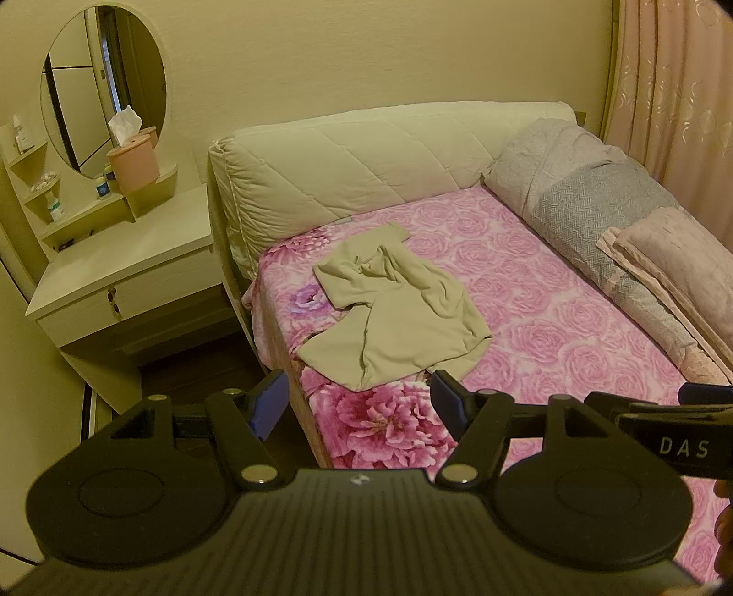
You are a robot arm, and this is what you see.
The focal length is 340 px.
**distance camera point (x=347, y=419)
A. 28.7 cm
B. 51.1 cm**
B. 51.1 cm

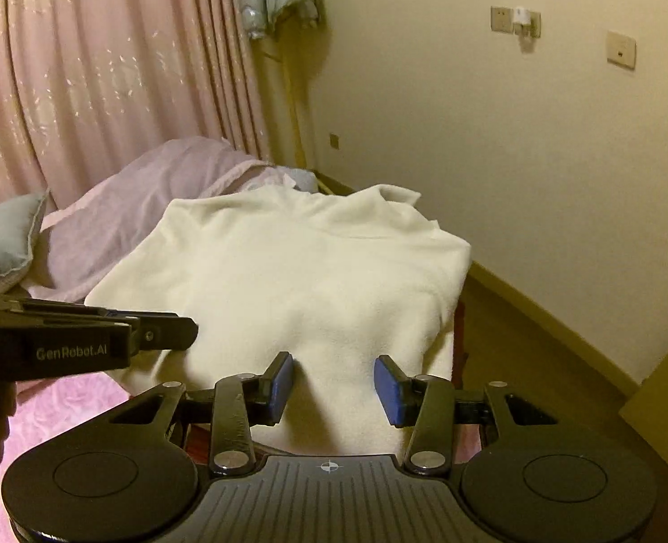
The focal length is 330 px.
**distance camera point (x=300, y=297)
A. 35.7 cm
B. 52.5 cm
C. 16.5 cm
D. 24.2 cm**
C. 16.5 cm

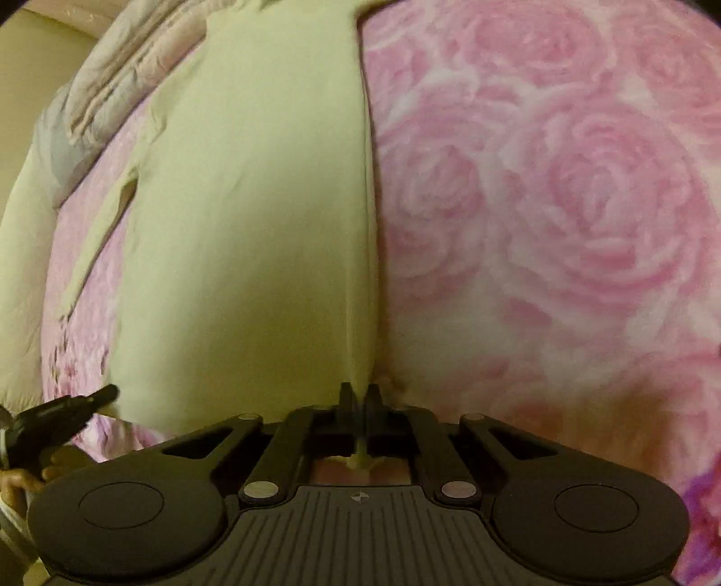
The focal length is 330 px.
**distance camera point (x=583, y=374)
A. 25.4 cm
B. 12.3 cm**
B. 12.3 cm

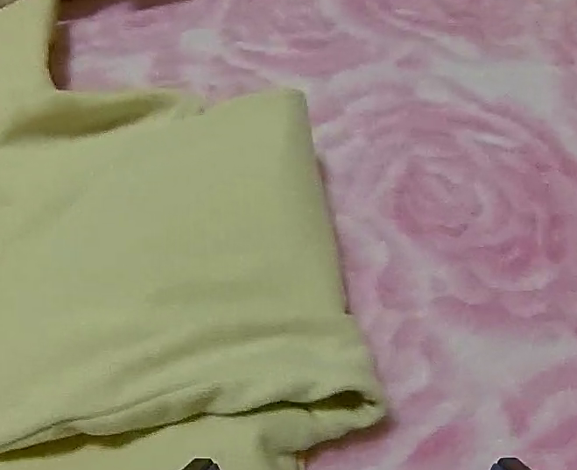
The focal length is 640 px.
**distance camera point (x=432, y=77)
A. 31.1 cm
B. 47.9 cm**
A. 31.1 cm

